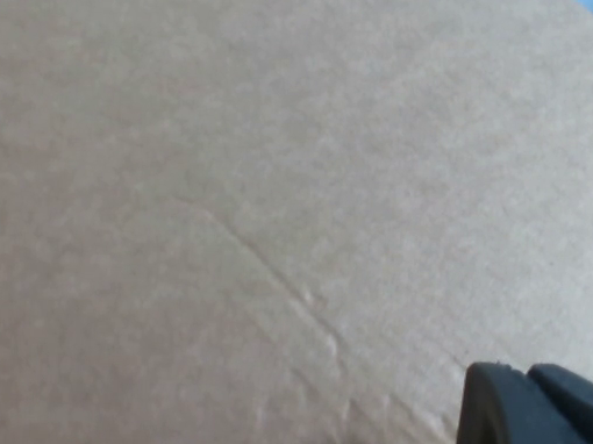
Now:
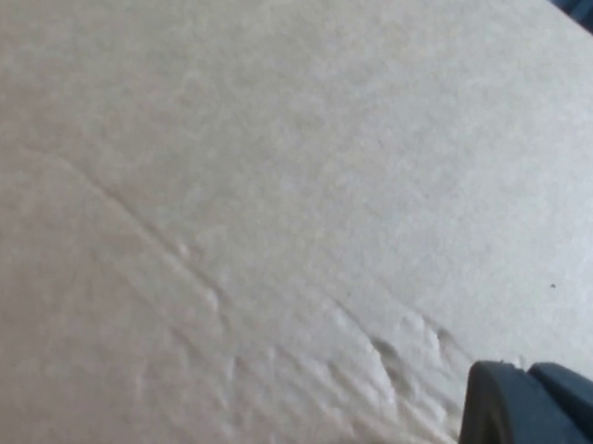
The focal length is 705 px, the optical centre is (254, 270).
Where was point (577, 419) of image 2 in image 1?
on the gripper
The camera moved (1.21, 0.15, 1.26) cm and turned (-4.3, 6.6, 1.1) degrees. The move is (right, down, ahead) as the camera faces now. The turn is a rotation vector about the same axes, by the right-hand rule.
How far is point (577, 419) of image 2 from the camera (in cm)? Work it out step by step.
In image 1: it moves with the camera, so can't triangulate
Depth ≈ 9.6 cm
